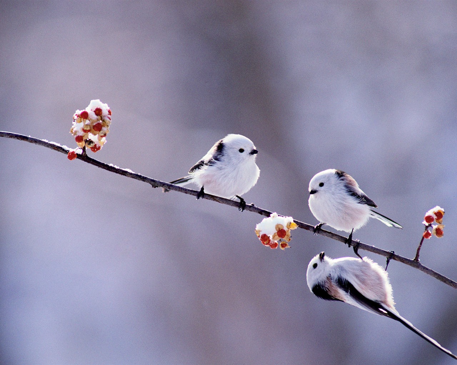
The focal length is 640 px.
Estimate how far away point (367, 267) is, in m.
0.507
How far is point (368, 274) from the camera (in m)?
0.503
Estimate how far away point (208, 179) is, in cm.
55.8
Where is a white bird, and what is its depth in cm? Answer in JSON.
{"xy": [225, 169], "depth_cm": 56.0}
